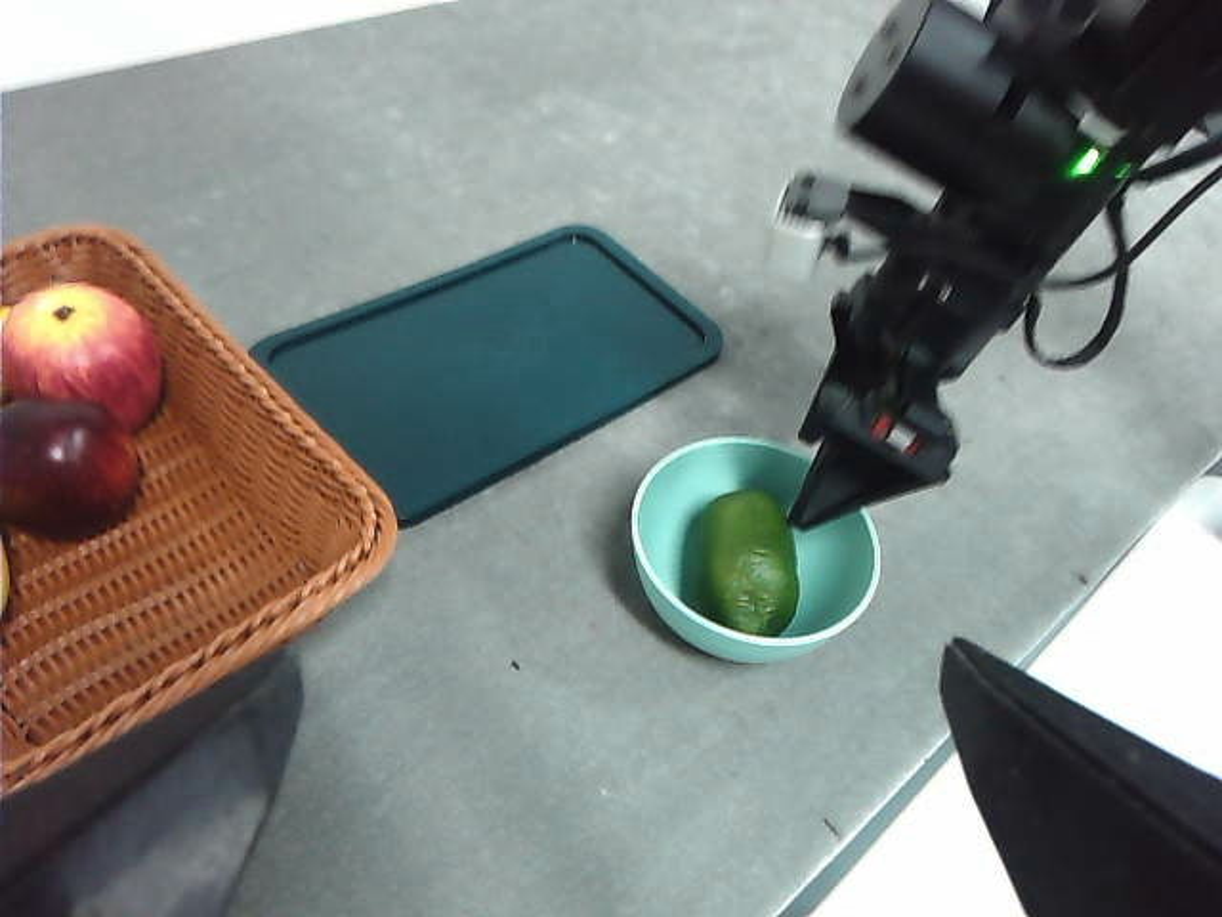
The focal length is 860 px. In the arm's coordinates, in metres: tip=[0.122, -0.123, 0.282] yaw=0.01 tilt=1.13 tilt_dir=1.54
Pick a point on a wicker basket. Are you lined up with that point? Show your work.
Wicker basket: at (256, 526)
Where the gripper would land if lowered straight down: below the picture
Gap right in the picture ≈ -0.164 m
Gap up in the picture ≈ 0.214 m
Picture right, in the arm's axes = (cos(yaw), sin(yaw)) = (cos(0.01), sin(0.01)) = (1.000, 0.010)
Picture up, in the arm's axes = (-sin(yaw), cos(yaw)) = (-0.010, 1.000)
Move = gap right × picture right + gap up × picture up = -0.164 × (1.000, 0.010) + 0.214 × (-0.010, 1.000) = (-0.166, 0.212) m
Goal = tip + move = (0.122, -0.123) + (-0.166, 0.212) = (-0.044, 0.089) m
Distance to move = √((-0.166)² + 0.212²) = 0.269 m
Lined up (within 0.02 m)? 0.269 ≥ 0.02, so no
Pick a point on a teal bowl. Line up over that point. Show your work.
Teal bowl: at (837, 553)
Where the gripper would land if lowered straight down: below the picture
Gap right in the picture ≈ 0.129 m
Gap up in the picture ≈ 0.210 m
Picture right, in the arm's axes = (cos(yaw), sin(yaw)) = (cos(0.01), sin(0.01)) = (1.000, 0.010)
Picture up, in the arm's axes = (-sin(yaw), cos(yaw)) = (-0.010, 1.000)
Move = gap right × picture right + gap up × picture up = 0.129 × (1.000, 0.010) + 0.210 × (-0.010, 1.000) = (0.127, 0.211) m
Goal = tip + move = (0.122, -0.123) + (0.127, 0.211) = (0.249, 0.088) m
Distance to move = √(0.127² + 0.211²) = 0.246 m
Already lined up (within 0.02 m)? 0.246 ≥ 0.02, so no
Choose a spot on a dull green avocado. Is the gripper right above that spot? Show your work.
Dull green avocado: at (749, 583)
Where the gripper would land if lowered straight down: below the picture
Gap right in the picture ≈ 0.079 m
Gap up in the picture ≈ 0.180 m
Picture right, in the arm's axes = (cos(yaw), sin(yaw)) = (cos(0.01), sin(0.01)) = (1.000, 0.010)
Picture up, in the arm's axes = (-sin(yaw), cos(yaw)) = (-0.010, 1.000)
Move = gap right × picture right + gap up × picture up = 0.079 × (1.000, 0.010) + 0.180 × (-0.010, 1.000) = (0.077, 0.181) m
Goal = tip + move = (0.122, -0.123) + (0.077, 0.181) = (0.199, 0.058) m
Distance to move = √(0.077² + 0.181²) = 0.197 m
Lined up (within 0.02 m)? 0.197 ≥ 0.02, so no
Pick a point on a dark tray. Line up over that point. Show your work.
Dark tray: at (451, 381)
Where the gripper would land if lowered straight down: below the picture
Gap right in the picture ≈ -0.085 m
Gap up in the picture ≈ 0.338 m
Picture right, in the arm's axes = (cos(yaw), sin(yaw)) = (cos(0.01), sin(0.01)) = (1.000, 0.010)
Picture up, in the arm's axes = (-sin(yaw), cos(yaw)) = (-0.010, 1.000)
Move = gap right × picture right + gap up × picture up = -0.085 × (1.000, 0.010) + 0.338 × (-0.010, 1.000) = (-0.088, 0.337) m
Goal = tip + move = (0.122, -0.123) + (-0.088, 0.337) = (0.034, 0.214) m
Distance to move = √((-0.088)² + 0.337²) = 0.348 m
Already lined up (within 0.02 m)? 0.348 ≥ 0.02, so no
